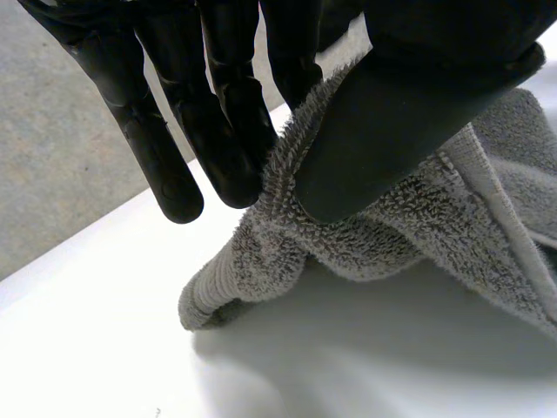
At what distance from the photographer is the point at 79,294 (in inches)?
18.37

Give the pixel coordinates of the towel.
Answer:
(384, 227)

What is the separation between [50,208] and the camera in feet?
2.205

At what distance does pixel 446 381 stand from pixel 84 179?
28.27 inches

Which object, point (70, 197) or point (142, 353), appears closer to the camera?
point (142, 353)

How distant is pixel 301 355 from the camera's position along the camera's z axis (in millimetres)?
246

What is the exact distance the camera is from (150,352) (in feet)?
1.033

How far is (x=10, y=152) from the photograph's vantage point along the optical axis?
0.618 metres

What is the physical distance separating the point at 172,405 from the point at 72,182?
22.75 inches

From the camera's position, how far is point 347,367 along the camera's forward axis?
22.4 centimetres

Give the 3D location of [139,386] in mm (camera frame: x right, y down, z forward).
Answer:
(-119, 148, 288)

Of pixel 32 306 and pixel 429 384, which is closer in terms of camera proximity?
pixel 429 384

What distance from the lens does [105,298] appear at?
43.0cm

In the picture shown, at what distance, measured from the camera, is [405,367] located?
0.210 m

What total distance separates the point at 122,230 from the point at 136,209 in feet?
0.247

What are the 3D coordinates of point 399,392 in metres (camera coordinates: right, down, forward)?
(0.070, 0.106, 0.200)

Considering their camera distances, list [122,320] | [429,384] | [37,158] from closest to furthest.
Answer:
1. [429,384]
2. [122,320]
3. [37,158]

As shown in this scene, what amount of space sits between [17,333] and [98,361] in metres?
0.205
